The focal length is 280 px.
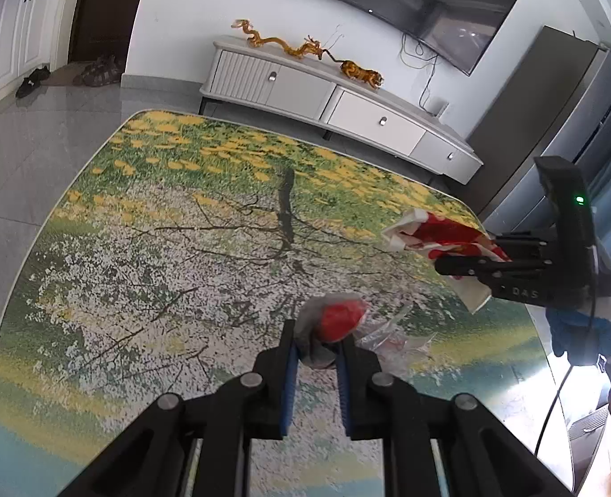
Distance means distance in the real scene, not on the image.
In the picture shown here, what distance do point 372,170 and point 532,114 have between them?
5.819 ft

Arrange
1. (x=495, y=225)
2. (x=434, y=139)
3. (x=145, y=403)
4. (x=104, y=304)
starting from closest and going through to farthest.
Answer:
(x=145, y=403)
(x=104, y=304)
(x=434, y=139)
(x=495, y=225)

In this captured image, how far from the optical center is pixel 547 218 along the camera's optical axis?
62.28 inches

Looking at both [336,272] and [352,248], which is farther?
[352,248]

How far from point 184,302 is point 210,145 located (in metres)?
0.196

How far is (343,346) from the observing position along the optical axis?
0.093m

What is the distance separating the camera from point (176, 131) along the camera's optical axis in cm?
27.9

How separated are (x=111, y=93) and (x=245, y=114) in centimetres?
87.2

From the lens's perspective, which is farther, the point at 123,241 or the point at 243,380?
the point at 123,241

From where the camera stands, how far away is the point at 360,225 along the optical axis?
283 mm

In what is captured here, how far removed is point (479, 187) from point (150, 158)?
6.564 feet

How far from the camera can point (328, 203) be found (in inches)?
11.37

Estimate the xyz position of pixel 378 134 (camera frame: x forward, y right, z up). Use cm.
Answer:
(141.6, 40.8, 64.5)

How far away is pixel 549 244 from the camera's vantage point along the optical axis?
179 millimetres

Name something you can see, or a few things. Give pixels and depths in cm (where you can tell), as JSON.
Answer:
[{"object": "door", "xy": [109, 14]}, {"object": "grey fridge", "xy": [557, 129]}, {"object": "table", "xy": [142, 231], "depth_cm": 17.8}, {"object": "white TV cabinet", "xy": [330, 102], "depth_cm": 125.4}, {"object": "bag", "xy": [436, 233], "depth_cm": 22.1}]

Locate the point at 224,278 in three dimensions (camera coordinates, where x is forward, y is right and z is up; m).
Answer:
(0.183, -0.056, -0.020)

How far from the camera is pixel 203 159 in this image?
261mm

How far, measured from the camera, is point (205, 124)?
31.0 cm
